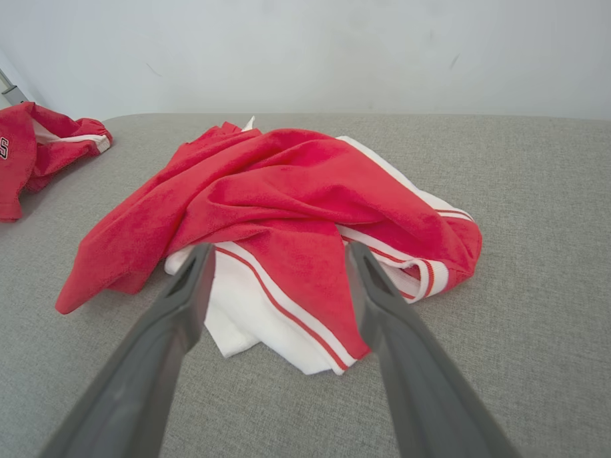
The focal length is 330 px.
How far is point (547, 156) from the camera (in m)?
0.27
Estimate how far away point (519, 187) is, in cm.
25.0
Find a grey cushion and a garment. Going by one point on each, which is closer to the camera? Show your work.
Grey cushion: pixel (577, 327), depth: about 17.3 cm
Garment: pixel (281, 193), depth: about 21.4 cm
Depths: 17.3 < 21.4
Closer: grey cushion
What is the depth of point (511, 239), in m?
0.22
